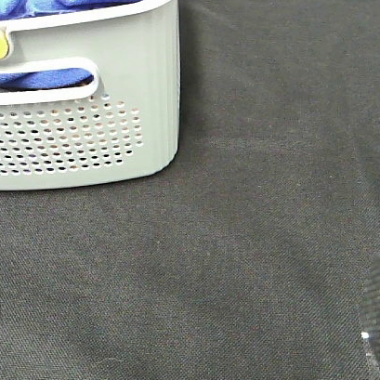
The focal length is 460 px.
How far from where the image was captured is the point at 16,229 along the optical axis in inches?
16.55

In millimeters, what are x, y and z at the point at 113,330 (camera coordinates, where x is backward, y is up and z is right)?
(-364, -108, -60)

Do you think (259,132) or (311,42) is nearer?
(259,132)

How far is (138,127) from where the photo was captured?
15.30 inches

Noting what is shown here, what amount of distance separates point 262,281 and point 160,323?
0.296 ft

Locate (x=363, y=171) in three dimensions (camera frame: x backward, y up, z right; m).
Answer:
(-0.454, 0.019, 0.171)

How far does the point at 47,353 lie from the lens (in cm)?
35.4

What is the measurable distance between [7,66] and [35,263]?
173mm

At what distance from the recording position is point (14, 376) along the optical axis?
34.5 cm

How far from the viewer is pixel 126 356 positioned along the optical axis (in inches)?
13.85

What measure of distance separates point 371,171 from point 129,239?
9.58 inches

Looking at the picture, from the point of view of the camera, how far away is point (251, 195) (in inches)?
17.25

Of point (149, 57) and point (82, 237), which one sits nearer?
point (149, 57)

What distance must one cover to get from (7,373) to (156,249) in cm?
14.5

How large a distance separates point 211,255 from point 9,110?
0.20 m

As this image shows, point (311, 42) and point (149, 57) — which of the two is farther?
point (311, 42)

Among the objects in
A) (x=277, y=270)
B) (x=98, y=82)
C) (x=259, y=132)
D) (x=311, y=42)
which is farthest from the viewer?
(x=311, y=42)

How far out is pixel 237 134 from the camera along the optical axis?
48.6 cm

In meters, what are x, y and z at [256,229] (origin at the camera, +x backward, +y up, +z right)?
(-0.416, -0.035, 0.060)

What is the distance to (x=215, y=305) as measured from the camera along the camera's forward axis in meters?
0.37

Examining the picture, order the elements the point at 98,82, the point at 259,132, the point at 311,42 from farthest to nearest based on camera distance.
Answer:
the point at 311,42
the point at 259,132
the point at 98,82

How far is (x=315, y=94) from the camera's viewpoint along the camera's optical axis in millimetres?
523

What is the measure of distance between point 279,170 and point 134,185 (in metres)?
0.14
